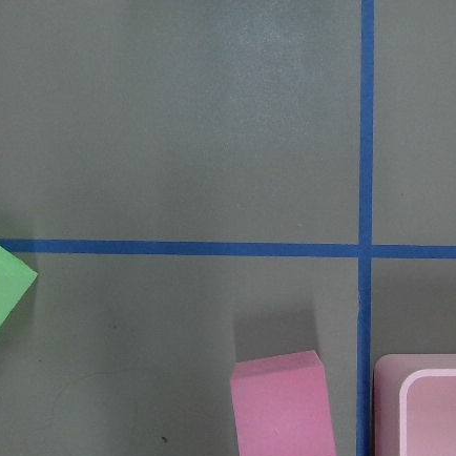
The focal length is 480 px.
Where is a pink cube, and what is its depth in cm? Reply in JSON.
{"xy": [278, 393], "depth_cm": 29.2}
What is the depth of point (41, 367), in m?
0.36
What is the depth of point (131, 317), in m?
0.36
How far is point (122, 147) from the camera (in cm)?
36.3
